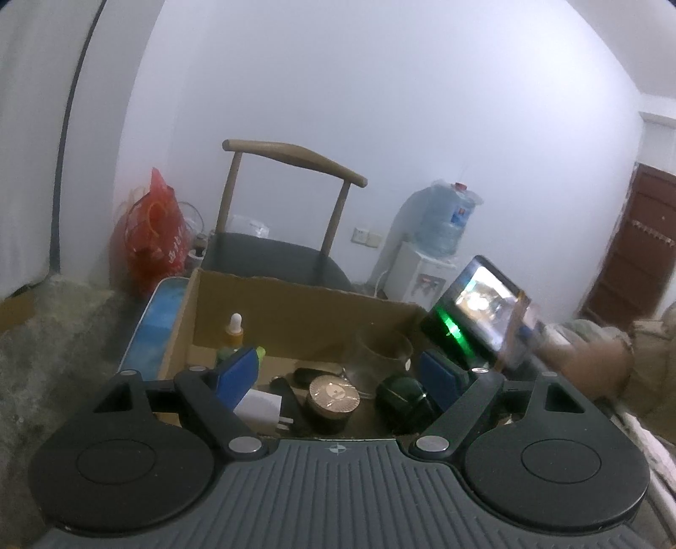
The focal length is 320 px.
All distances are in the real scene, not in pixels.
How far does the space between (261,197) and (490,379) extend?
1.596 m

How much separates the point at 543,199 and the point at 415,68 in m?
1.247

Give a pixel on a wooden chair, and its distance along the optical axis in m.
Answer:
[270,253], 0.856 m

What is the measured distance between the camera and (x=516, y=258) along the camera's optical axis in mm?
1979

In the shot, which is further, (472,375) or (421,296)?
(421,296)

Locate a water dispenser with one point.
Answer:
(427,270)

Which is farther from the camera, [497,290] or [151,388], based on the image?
[497,290]

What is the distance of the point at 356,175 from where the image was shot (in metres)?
0.912

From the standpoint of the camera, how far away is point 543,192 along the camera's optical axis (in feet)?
5.875

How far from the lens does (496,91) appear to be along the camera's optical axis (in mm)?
1442

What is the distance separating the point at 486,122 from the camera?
4.989 ft

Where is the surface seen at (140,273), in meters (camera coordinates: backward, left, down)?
(-1.003, 0.743, -0.023)

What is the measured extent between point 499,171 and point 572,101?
914 mm

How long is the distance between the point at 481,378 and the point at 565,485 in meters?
0.051

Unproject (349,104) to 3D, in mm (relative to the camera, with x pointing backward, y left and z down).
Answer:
(-1388, -39, -859)

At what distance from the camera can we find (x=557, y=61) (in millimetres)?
1374

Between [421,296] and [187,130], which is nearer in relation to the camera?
[187,130]

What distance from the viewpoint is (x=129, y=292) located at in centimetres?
106.8

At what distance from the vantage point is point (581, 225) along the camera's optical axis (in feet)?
6.555

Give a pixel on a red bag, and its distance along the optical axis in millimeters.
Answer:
[154,232], 947 millimeters
